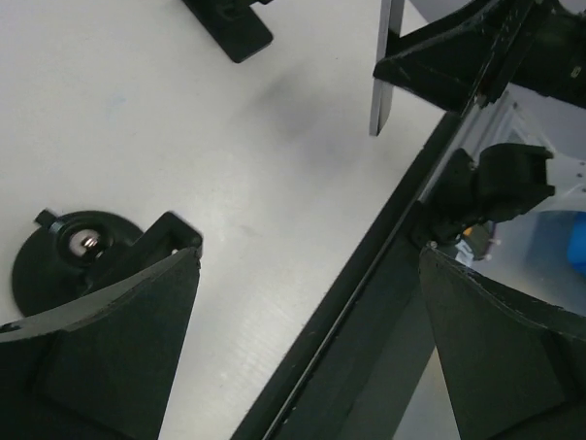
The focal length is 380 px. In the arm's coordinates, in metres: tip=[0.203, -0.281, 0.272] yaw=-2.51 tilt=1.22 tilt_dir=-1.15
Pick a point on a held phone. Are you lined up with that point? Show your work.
Held phone: pixel (387, 61)
Where the gripper would land if it went straight down: (176, 294)
Error right in the image ≈ 0.112 m
Error up in the image ≈ 0.178 m
Image right, in the arm's axes = (cos(yaw), sin(yaw)) = (cos(-2.51), sin(-2.51)) = (-0.807, -0.590)
Image up, in the arm's axes = (-sin(yaw), cos(yaw)) = (0.590, -0.807)
Move = error right × image right + error up × image up = 0.112 × (-0.807, -0.590) + 0.178 × (0.590, -0.807) = (0.015, -0.210) m
Target = tip + move = (0.203, -0.281) + (0.015, -0.210) = (0.218, -0.491) m
Length of the move = √(0.015² + (-0.210)²) = 0.211 m
Lined up (within 0.02 m)? 0.211 ≥ 0.02, so no
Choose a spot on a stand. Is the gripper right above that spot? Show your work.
Stand: pixel (225, 14)
Where the gripper would land if it went straight down: (176, 294)
Error right in the image ≈ 0.013 m
Error up in the image ≈ 0.295 m
Image right, in the arm's axes = (cos(yaw), sin(yaw)) = (cos(-2.51), sin(-2.51)) = (-0.807, -0.590)
Image up, in the arm's axes = (-sin(yaw), cos(yaw)) = (0.590, -0.807)
Move = error right × image right + error up × image up = 0.013 × (-0.807, -0.590) + 0.295 × (0.590, -0.807) = (0.164, -0.246) m
Target = tip + move = (0.203, -0.281) + (0.164, -0.246) = (0.367, -0.527) m
Length of the move = √(0.164² + (-0.246)²) = 0.296 m
Lined up (within 0.02 m)? 0.296 ≥ 0.02, so no
